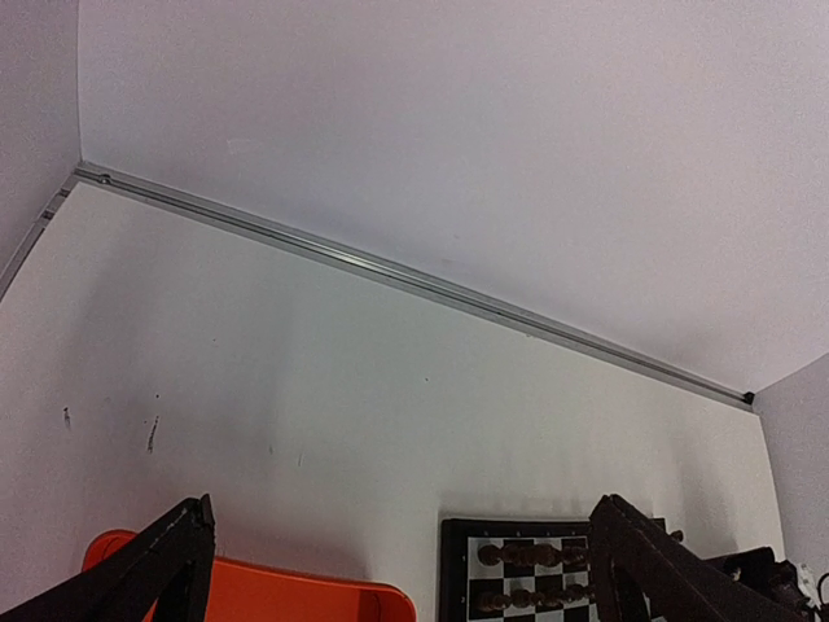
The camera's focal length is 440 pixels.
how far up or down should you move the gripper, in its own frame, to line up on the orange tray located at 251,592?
Target offset 0.171 metres down.
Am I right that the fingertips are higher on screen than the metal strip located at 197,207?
No.
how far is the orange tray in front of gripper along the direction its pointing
0.064 metres ahead.
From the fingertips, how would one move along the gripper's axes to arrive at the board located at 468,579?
Should be 0.048 metres right, 0.212 metres down and 0.103 metres forward.
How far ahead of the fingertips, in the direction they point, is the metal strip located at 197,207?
0.317 metres along the approach axis.
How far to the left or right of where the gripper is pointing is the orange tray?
About 0.094 metres left, I think.
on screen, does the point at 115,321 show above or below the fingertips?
In the 2D image, the point at 115,321 is above the fingertips.
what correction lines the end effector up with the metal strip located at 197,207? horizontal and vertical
Move 0.192 metres left and 0.008 metres up to align with the metal strip located at 197,207.
